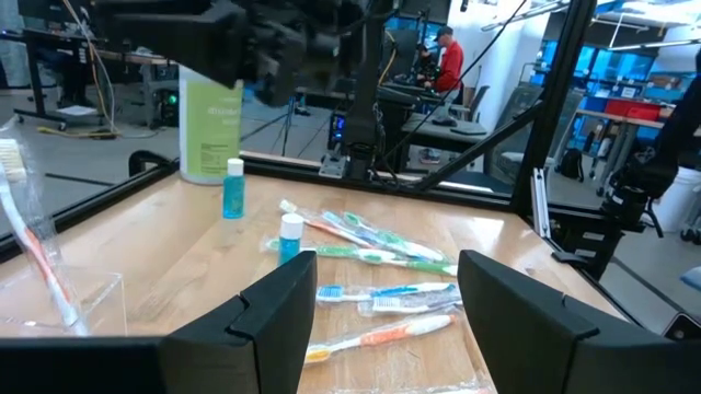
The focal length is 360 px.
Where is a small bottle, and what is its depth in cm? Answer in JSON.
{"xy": [234, 185], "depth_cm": 53.0}
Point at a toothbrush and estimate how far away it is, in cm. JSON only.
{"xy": [427, 324], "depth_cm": 37.0}
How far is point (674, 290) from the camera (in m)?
2.342
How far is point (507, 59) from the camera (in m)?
4.655
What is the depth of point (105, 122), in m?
3.973
